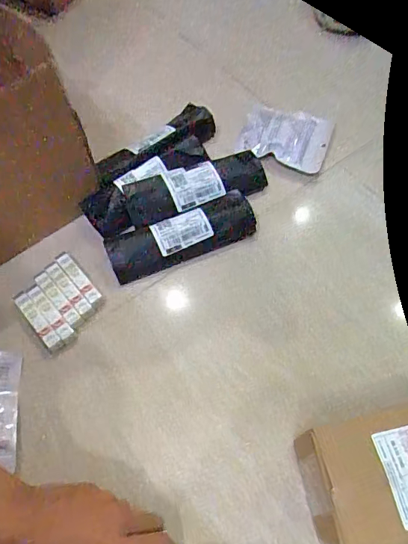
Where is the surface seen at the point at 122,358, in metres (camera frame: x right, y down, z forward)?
(-0.101, 0.107, 0.536)

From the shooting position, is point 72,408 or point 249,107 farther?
point 249,107

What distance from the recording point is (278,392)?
20.17 inches

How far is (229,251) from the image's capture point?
60.1 cm

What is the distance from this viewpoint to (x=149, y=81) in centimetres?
52.6

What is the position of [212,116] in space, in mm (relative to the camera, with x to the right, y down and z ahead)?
(13, -235, 653)

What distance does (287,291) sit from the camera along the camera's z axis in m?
0.575

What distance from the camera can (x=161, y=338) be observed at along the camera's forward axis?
0.548 meters

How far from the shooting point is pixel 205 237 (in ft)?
1.902

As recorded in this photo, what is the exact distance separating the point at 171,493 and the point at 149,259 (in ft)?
0.943

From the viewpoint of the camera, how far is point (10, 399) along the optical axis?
1.653 feet

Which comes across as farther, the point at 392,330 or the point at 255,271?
the point at 255,271

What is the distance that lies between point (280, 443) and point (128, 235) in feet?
1.075

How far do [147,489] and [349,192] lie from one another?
468mm

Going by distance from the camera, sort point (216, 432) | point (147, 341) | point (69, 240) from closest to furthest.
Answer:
point (216, 432) → point (147, 341) → point (69, 240)

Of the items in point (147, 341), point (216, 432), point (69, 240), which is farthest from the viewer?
point (69, 240)

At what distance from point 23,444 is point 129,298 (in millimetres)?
207

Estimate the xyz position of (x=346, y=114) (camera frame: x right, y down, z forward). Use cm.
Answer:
(22.1, -24.5, 67.2)

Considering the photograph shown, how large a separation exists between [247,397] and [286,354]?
0.073 m

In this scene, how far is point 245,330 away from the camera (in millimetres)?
552

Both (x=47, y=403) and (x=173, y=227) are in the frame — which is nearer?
(x=47, y=403)

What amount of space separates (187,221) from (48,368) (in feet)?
0.839

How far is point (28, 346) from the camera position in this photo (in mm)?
542
